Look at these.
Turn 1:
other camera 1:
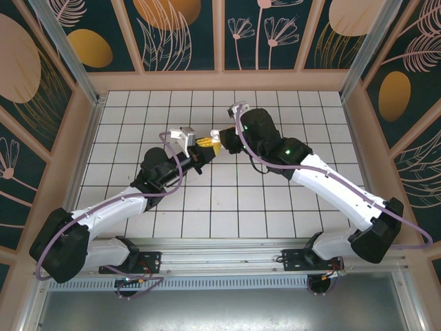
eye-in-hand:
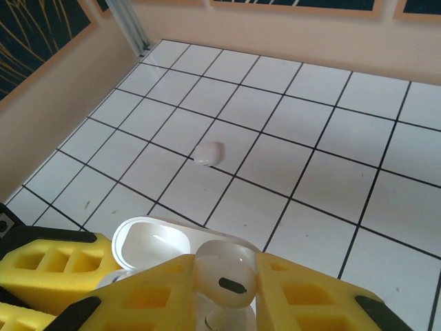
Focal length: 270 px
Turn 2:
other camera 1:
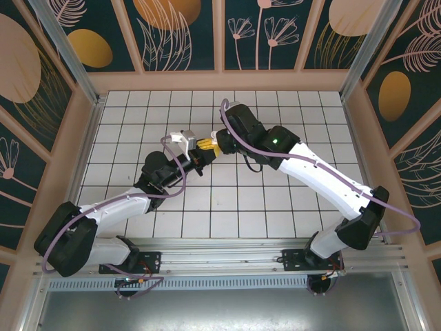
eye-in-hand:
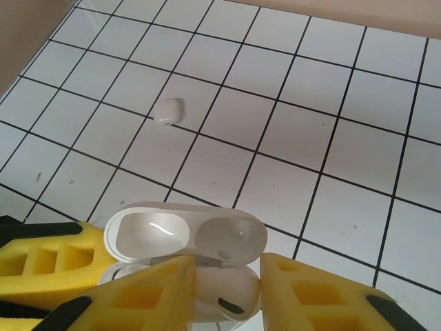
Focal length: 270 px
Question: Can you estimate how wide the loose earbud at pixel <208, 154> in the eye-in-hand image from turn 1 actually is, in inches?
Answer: 2.2 inches

